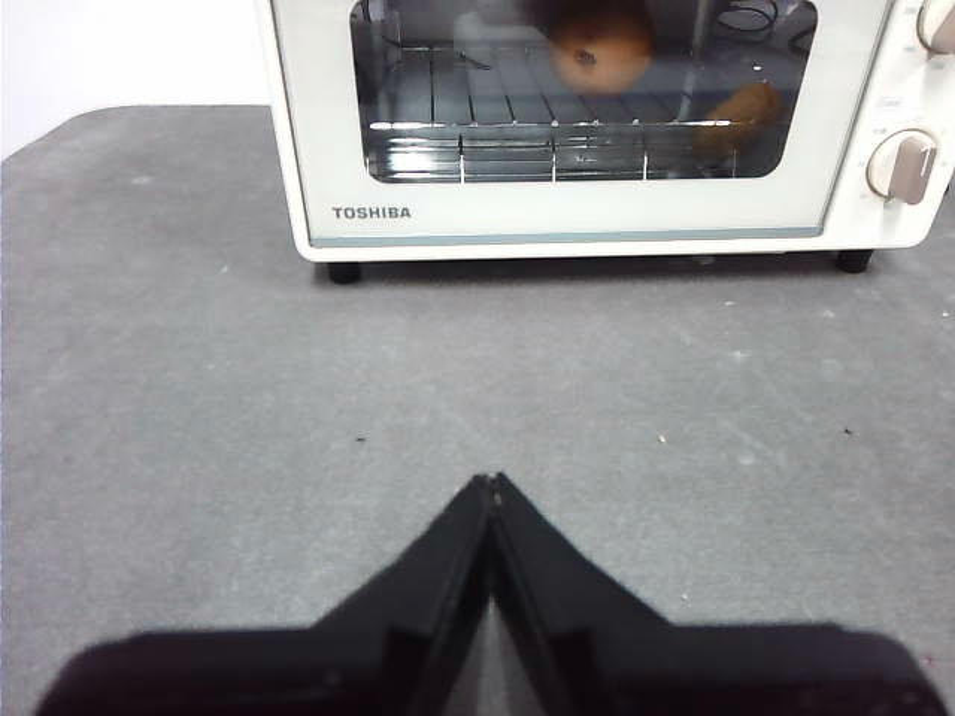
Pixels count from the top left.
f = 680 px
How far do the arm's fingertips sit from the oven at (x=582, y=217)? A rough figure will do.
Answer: 0.29 m
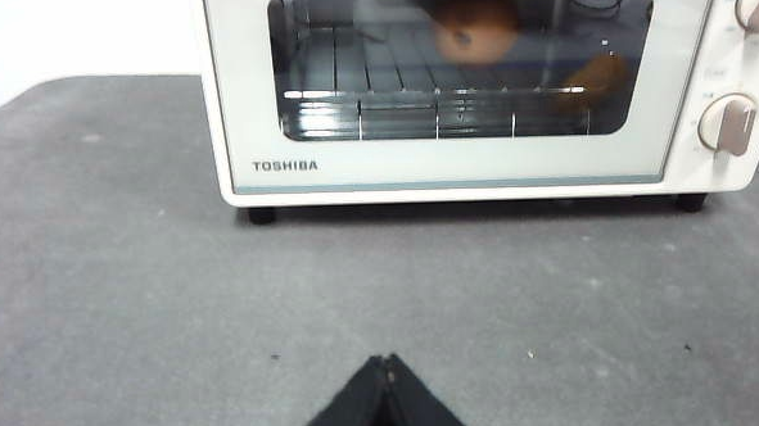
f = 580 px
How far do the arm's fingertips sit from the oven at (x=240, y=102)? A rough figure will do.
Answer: 0.28 m
